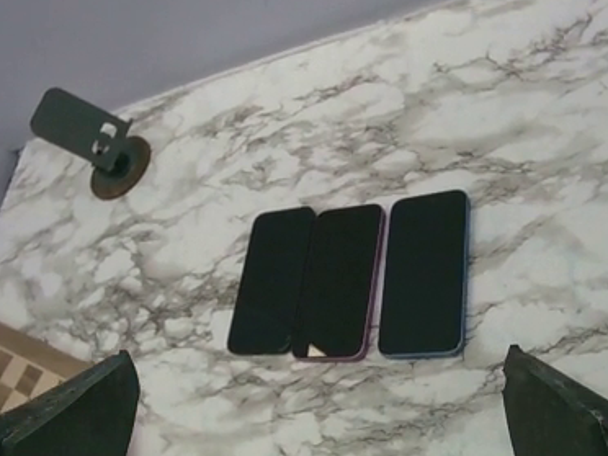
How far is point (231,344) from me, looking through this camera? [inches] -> 23.2
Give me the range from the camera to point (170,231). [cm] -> 72.3
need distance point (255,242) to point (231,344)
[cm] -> 10.5
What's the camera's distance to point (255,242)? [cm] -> 63.5
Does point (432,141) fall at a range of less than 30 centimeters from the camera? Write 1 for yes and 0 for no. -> 0
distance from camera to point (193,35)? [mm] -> 796
